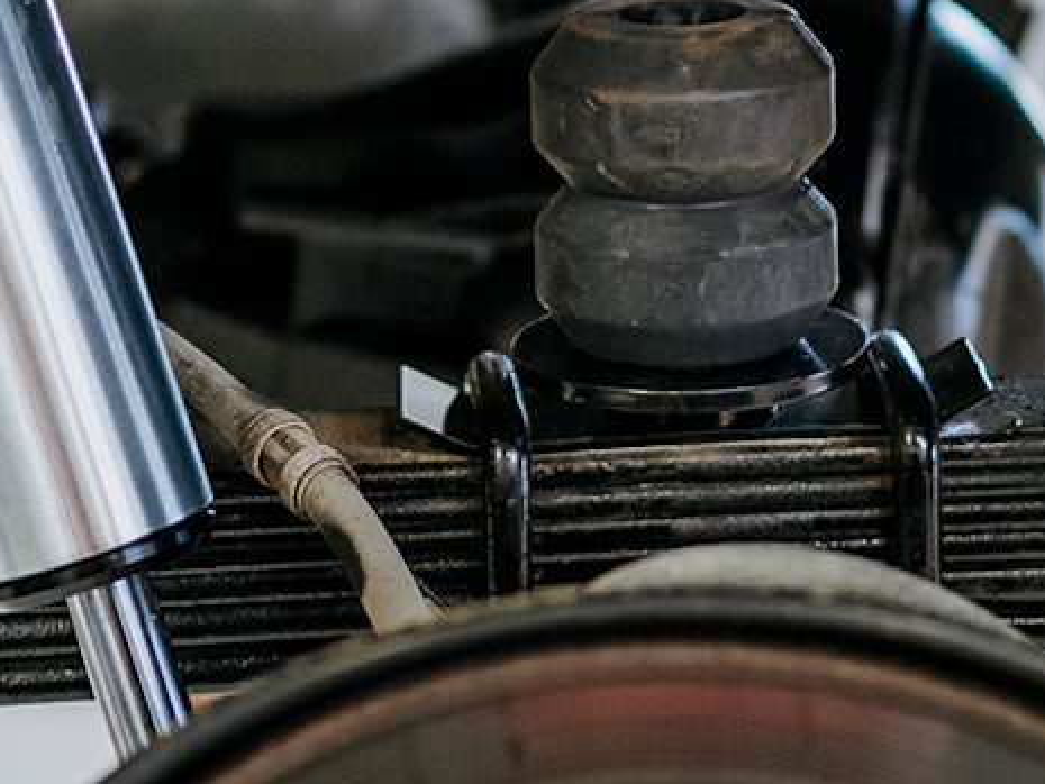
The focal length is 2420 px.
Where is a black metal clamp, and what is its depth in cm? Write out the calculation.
Position in the image: (861, 367)
Endpoints: (423, 423), (989, 389)
Apparent size = sqrt((989 - 423)^2 + (423 - 389)^2) = 567 px
True size ≈ 15.8 cm
Depth = focal length * true size / apparent size = 2420 * 15.8 / 567 = 67.4 cm
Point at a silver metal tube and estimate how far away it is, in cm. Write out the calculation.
Position in the image: (126, 663)
Endpoints: (104, 585), (149, 742)
Apparent size = sqrt((149 - 104)^2 + (742 - 585)^2) = 163 px
True size ≈ 4.1 cm
Depth = focal length * true size / apparent size = 2420 * 4.1 / 163 = 60.9 cm
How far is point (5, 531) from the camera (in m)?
0.574
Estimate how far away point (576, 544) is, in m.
0.685
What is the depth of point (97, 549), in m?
0.580
